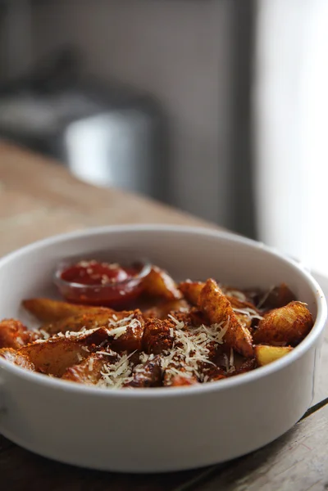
How long is the ketchup please (cm)? No need to be exact.
My estimate is 6 cm.
Estimate how far from the lens the ketchup is. Report lengths in cm. No need to be exact.
It's about 66 cm away.
